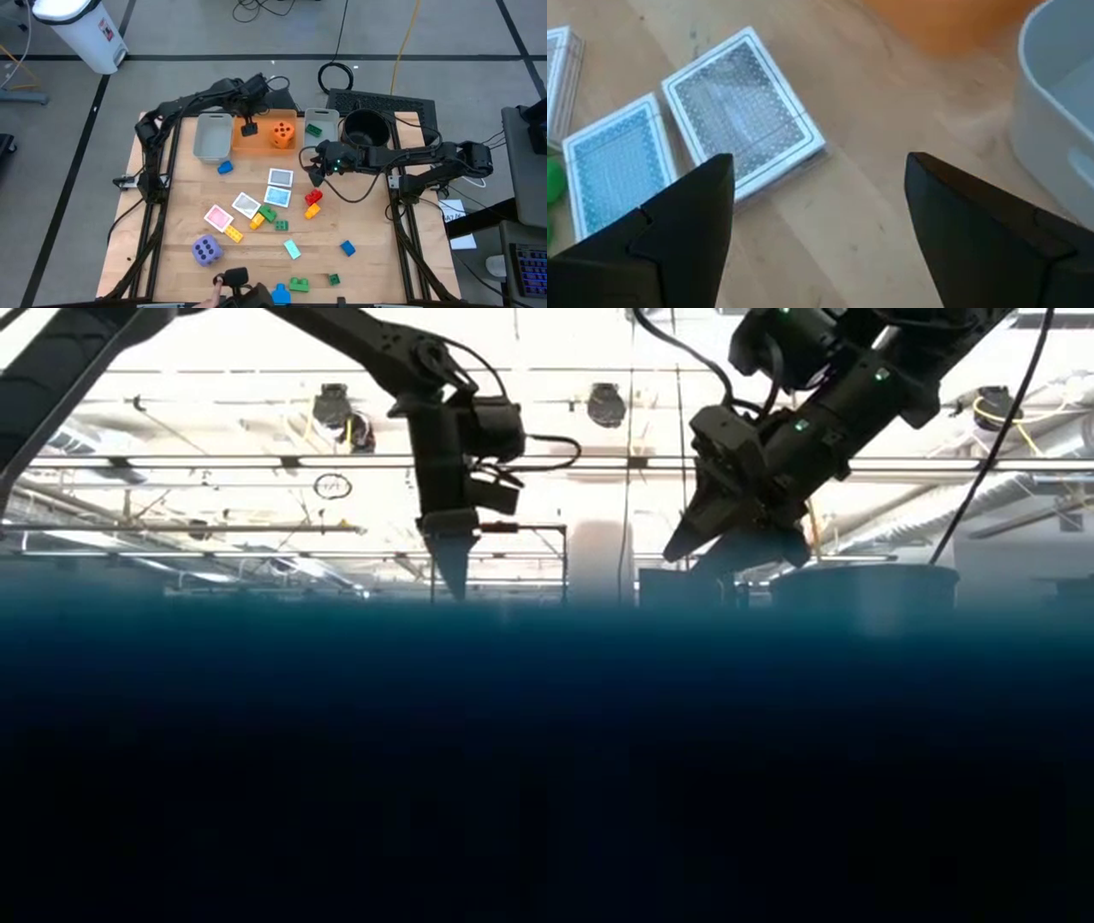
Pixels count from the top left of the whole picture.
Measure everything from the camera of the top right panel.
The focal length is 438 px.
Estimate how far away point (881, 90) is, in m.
0.240
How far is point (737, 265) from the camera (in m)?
0.222
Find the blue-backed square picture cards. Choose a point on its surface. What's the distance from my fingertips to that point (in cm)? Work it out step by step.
Where the fingertips would meet: at (818, 170), depth ≈ 10.9 cm
Blue-backed square picture cards: at (621, 163), depth ≈ 24.9 cm
Ahead = object depth - fingertip depth = 24.9 - 10.9 = 14.0 cm
Right of the fingertips ≈ -9.9 cm
Down from the fingertips ≈ 2.0 cm
Distance = sqrt(ahead^2 + right^2 + down^2) = sqrt(14.0^2 + (-9.9)^2 + 2.0^2) = 17.3 cm
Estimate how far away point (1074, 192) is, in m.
0.167
